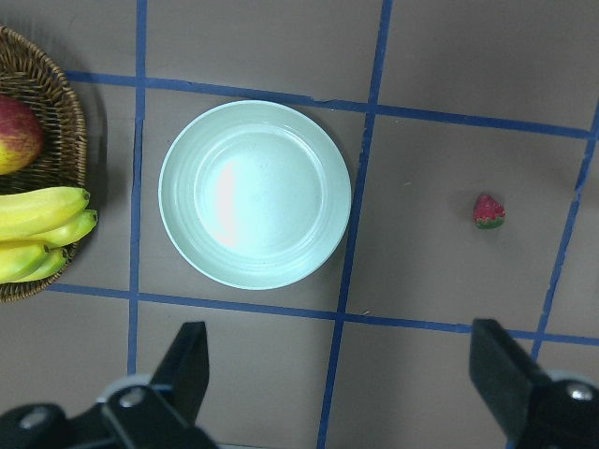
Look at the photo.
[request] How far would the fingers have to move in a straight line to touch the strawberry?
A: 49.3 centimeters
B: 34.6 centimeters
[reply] B: 34.6 centimeters
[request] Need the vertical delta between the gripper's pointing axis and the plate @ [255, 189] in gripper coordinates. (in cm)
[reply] Up by 1.1 centimeters.
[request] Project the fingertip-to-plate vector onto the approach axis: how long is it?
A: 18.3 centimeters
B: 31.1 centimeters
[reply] B: 31.1 centimeters
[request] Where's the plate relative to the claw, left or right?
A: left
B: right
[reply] A: left
